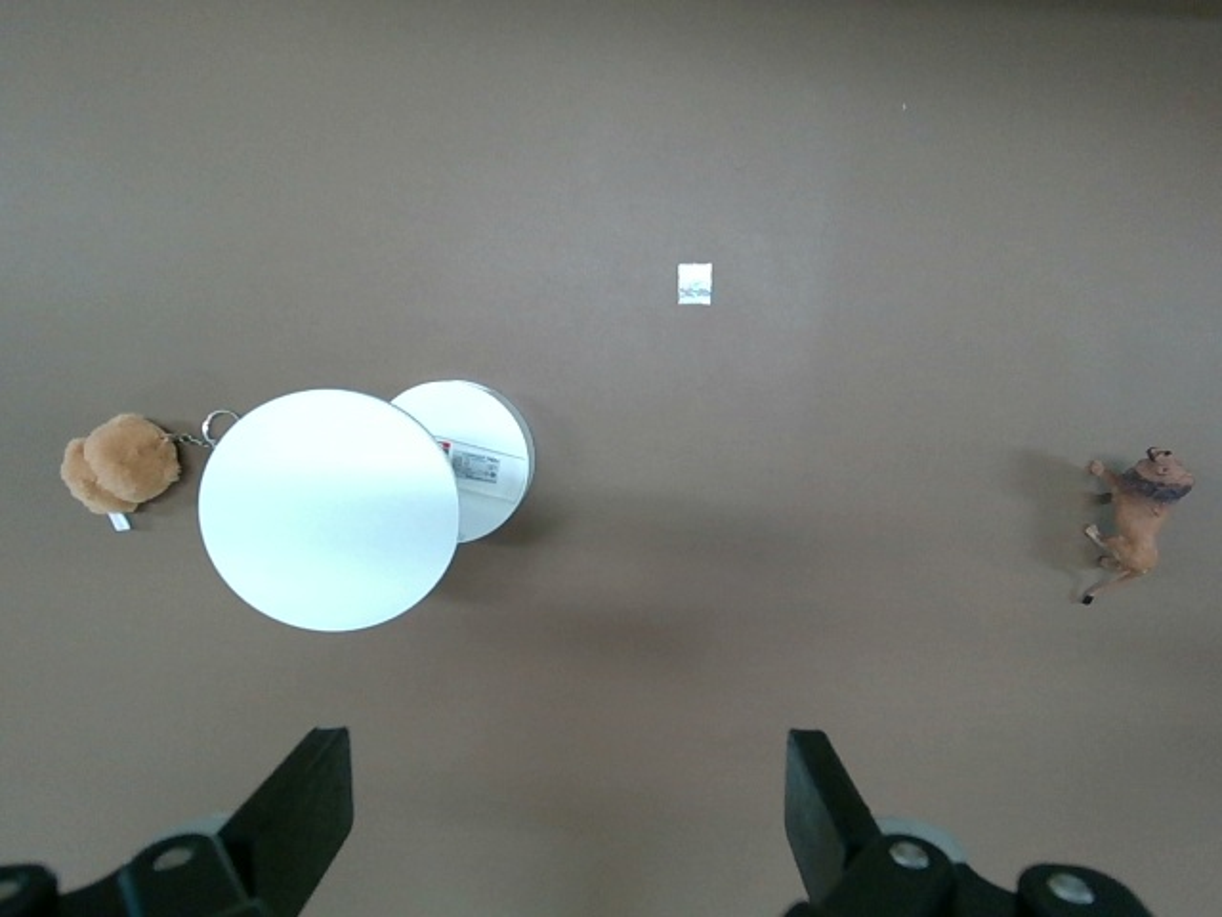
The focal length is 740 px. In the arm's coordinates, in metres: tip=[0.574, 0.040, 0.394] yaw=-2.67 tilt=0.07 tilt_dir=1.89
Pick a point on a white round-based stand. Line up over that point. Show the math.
White round-based stand: at (482, 430)
Where the gripper would land: (608, 468)
Error right in the picture ≈ -0.088 m
Error up in the picture ≈ 0.034 m
Picture right, in the arm's axes = (cos(yaw), sin(yaw)) = (cos(-2.67), sin(-2.67)) = (-0.891, -0.454)
Picture up, in the arm's axes = (-sin(yaw), cos(yaw)) = (0.454, -0.891)
Move = error right × picture right + error up × picture up = -0.088 × (-0.891, -0.454) + 0.034 × (0.454, -0.891) = (0.094, 0.010) m
New position = tip + move = (0.574, 0.040) + (0.094, 0.010) = (0.668, 0.050) m
Distance to move = √(0.094² + 0.010²) = 0.095 m
Lined up already (within 0.02 m)? 0.095 ≥ 0.02, so no
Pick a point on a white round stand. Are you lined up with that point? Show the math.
White round stand: at (329, 495)
Where the gripper would land: (608, 468)
Error right in the picture ≈ -0.124 m
Error up in the picture ≈ 0.023 m, ignoring height (the point only appears below the landing spot because of the viewpoint)
Picture right, in the arm's axes = (cos(yaw), sin(yaw)) = (cos(-2.67), sin(-2.67)) = (-0.891, -0.454)
Picture up, in the arm's axes = (-sin(yaw), cos(yaw)) = (0.454, -0.891)
Move = error right × picture right + error up × picture up = -0.124 × (-0.891, -0.454) + 0.023 × (0.454, -0.891) = (0.121, 0.036) m
New position = tip + move = (0.574, 0.040) + (0.121, 0.036) = (0.695, 0.076) m
Distance to move = √(0.121² + 0.036²) = 0.126 m
Lined up (within 0.02 m)? 0.126 ≥ 0.02, so no
